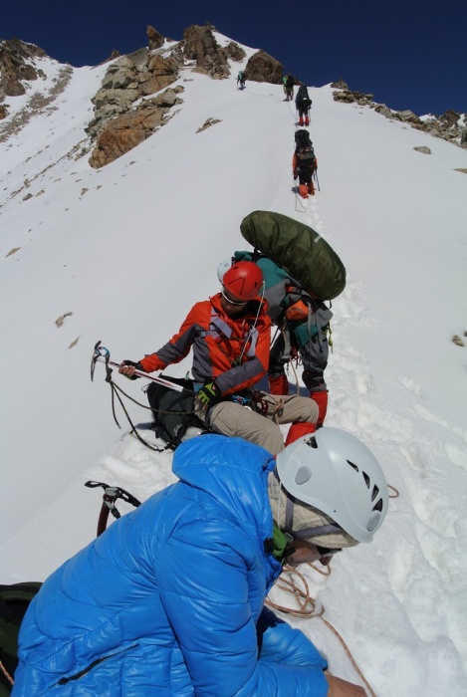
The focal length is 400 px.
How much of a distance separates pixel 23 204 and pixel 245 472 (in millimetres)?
31612

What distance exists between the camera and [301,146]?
10789 millimetres

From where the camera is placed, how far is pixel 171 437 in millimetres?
3592

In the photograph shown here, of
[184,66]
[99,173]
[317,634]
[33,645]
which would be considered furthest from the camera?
[184,66]

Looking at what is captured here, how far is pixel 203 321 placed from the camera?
330 centimetres

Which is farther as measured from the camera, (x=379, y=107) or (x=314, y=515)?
(x=379, y=107)

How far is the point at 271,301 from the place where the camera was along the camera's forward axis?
3.47m

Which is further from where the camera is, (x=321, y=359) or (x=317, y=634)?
(x=321, y=359)

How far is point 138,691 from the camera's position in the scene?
4.33ft

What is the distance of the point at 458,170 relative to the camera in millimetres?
15227

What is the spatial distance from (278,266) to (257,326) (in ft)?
2.73

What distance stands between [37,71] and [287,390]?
280 ft

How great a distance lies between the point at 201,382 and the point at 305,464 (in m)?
2.01

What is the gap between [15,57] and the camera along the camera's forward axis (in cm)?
6562

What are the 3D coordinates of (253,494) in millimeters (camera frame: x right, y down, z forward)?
(68, 498, 1357)

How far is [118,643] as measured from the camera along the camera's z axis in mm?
1321

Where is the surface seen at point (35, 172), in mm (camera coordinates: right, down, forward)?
(-18519, -16425, 37125)

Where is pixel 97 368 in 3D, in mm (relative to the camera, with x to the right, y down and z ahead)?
(-2262, 338, 6586)

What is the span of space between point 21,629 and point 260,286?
8.02ft

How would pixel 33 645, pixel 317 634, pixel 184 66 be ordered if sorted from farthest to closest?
pixel 184 66 → pixel 317 634 → pixel 33 645

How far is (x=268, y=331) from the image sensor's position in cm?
338

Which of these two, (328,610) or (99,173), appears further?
(99,173)

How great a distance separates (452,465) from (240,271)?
266 centimetres
